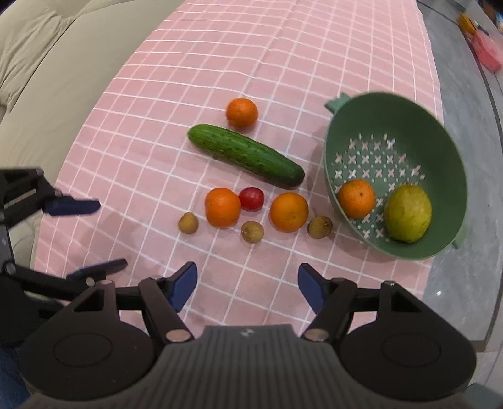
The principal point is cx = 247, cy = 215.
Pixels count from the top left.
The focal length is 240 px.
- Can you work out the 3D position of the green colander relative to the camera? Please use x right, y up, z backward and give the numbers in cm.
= (19.6, 10.0, -28.2)
